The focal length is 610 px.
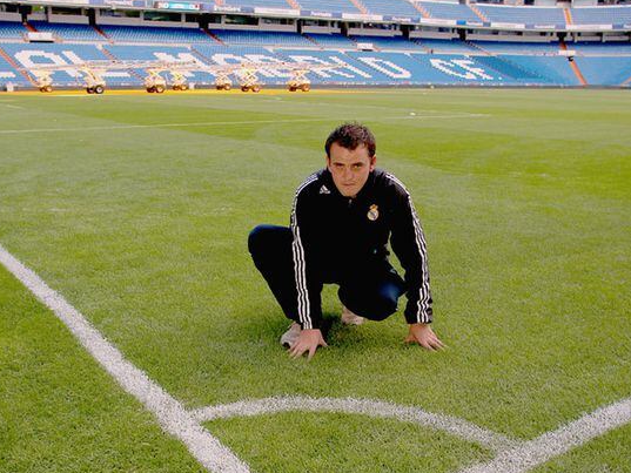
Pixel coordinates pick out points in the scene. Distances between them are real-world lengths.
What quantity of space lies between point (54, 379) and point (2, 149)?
30.0ft

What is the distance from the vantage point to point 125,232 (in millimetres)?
5392

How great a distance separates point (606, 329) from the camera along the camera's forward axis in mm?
3595

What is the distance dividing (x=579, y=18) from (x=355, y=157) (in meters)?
74.6

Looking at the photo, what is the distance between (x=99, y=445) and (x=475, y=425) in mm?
1515

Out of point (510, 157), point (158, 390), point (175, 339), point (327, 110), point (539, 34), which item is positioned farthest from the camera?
point (539, 34)

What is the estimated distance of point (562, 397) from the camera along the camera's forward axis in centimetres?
279

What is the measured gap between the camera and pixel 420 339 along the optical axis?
325 centimetres

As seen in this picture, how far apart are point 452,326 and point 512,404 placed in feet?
2.97

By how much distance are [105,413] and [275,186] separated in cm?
562

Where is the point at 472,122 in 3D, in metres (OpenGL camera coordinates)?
(4.52, 3.27, -17.89)

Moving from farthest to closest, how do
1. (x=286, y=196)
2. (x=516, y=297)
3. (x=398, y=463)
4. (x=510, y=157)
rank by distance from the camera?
(x=510, y=157) → (x=286, y=196) → (x=516, y=297) → (x=398, y=463)

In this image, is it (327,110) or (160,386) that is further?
(327,110)

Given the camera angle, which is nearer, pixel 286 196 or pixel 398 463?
pixel 398 463

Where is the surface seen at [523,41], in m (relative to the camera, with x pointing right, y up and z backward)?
(22.92, 21.54, -69.27)

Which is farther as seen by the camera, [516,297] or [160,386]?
[516,297]

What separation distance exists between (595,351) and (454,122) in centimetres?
1522

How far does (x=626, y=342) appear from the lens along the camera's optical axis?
135 inches

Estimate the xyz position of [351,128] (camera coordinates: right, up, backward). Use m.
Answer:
(0.17, 0.50, -2.85)

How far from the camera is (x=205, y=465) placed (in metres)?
2.20

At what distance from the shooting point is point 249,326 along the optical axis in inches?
139

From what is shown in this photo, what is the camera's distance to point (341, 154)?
9.28 ft

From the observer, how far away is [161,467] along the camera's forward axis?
7.12 ft
